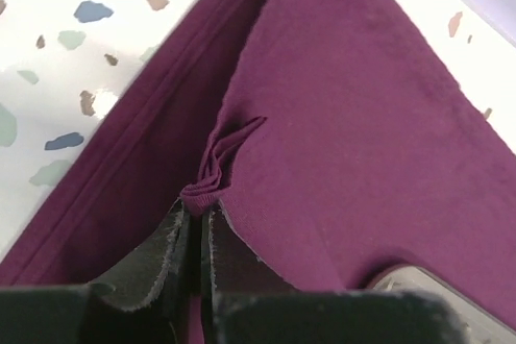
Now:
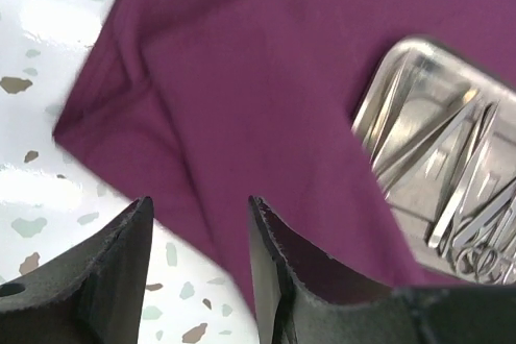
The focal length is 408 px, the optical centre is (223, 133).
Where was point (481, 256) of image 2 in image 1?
out of view
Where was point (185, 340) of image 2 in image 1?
out of view
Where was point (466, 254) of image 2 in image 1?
out of view
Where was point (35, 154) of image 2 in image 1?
out of view
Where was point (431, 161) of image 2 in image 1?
out of view
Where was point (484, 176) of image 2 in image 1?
out of view
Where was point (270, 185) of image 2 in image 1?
out of view
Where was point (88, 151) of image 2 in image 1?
out of view
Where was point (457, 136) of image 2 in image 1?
out of view
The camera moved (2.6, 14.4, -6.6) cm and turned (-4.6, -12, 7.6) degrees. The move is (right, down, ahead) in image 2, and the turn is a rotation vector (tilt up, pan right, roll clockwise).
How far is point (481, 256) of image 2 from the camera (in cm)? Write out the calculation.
In image 1: out of view, so can't triangulate
Estimated depth ≈ 35.7 cm
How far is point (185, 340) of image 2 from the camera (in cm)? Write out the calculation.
In image 1: out of view, so can't triangulate
Estimated depth ≈ 31.3 cm
